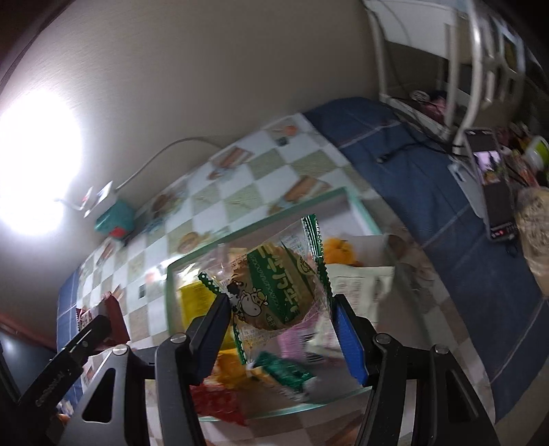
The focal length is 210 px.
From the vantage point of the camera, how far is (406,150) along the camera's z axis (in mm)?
290

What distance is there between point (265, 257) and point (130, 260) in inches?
16.17

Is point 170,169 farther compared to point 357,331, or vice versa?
point 170,169

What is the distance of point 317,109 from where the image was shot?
16.18 inches

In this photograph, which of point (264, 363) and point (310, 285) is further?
point (264, 363)

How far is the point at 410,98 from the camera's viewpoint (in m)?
0.378

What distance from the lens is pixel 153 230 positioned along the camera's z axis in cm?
38.9

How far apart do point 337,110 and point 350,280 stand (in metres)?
0.399

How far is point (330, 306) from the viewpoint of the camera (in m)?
0.109

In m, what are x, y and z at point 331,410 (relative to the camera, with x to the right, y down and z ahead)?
(0.057, 0.182, 0.168)

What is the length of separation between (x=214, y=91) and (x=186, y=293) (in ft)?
1.213

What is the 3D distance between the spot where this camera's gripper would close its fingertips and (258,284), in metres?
0.026

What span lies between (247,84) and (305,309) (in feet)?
1.400

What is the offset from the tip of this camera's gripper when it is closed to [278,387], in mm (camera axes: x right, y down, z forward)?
(-1, 95, 29)

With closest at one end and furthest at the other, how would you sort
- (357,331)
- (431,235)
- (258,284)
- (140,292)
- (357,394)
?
(357,331), (258,284), (357,394), (431,235), (140,292)

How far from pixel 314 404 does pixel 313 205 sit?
0.774ft

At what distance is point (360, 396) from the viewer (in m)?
0.167

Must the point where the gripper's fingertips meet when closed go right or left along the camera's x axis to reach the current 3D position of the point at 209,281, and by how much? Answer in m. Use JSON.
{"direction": "left", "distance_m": 0.044}

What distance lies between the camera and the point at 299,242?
0.413 ft

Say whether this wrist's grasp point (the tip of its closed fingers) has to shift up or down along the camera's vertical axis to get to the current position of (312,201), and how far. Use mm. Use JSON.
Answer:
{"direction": "up", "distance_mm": 89}

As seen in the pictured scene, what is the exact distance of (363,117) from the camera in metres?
0.358

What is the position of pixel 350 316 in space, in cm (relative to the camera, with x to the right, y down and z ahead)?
(3.3, 3.4, 8.8)

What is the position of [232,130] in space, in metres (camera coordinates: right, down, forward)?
(-0.100, -0.241, 0.406)

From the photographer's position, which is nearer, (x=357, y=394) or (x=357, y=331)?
(x=357, y=331)

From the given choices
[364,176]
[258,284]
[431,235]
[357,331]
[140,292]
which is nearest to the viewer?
[357,331]

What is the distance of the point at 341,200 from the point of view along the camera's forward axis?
10.65 inches

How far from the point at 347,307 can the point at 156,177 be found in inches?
19.00
